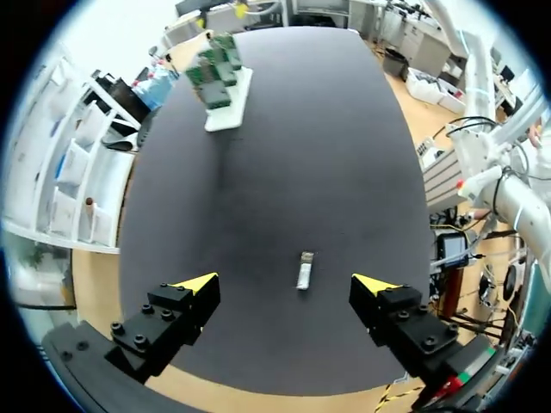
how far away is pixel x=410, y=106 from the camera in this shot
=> The z-distance from the camera to pixel x=410, y=106 is 127.0 centimetres.
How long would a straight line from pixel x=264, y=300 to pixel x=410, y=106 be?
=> The Euclidean distance from pixel x=264, y=300 to pixel x=410, y=106 measures 203.8 centimetres.
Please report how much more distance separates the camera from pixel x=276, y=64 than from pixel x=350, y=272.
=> The front-to-back separation from pixel x=350, y=272 back to pixel x=276, y=64 is 14.1 centimetres.
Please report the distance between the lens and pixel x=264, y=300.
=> Pixel x=264, y=300 sits 25.4 centimetres from the camera.
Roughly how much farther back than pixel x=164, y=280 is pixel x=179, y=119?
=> In this image, pixel x=179, y=119 is behind pixel x=164, y=280 by roughly 10.4 centimetres.
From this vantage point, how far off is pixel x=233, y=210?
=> The distance from the camera to pixel x=233, y=210 is 29.8 centimetres.
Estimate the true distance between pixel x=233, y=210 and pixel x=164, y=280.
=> Going straight from pixel x=233, y=210 to pixel x=164, y=280 covers 19.9 centimetres.
